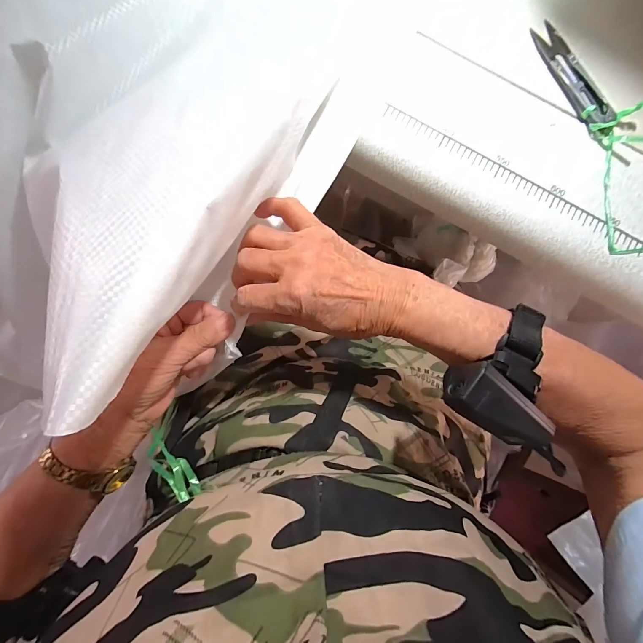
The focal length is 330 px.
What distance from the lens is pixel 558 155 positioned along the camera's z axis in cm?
26.3

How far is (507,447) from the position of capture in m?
0.837

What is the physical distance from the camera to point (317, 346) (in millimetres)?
434

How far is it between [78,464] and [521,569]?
28.5 centimetres

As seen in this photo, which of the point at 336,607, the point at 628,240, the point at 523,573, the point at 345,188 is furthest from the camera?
the point at 345,188

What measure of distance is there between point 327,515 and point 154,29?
0.985ft

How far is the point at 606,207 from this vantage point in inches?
10.29

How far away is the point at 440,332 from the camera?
231mm

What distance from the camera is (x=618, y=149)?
0.871 ft

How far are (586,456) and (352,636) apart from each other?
0.207 meters

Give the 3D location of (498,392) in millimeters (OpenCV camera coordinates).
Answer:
(108, 44, 201)

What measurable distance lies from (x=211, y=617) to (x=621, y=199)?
38.4 cm

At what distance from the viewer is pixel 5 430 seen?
0.854 feet

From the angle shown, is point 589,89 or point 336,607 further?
point 589,89

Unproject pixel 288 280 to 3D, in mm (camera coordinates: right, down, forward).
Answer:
(-22, -27, 217)

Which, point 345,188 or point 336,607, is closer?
point 336,607

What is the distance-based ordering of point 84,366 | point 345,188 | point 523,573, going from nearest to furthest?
1. point 84,366
2. point 523,573
3. point 345,188

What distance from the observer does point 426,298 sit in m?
0.236

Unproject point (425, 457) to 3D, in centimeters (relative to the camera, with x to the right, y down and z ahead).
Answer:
(9.6, 12.7, 30.5)

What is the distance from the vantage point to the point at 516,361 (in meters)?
0.216

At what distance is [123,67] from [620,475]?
0.402 m

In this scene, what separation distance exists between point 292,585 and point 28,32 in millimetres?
372
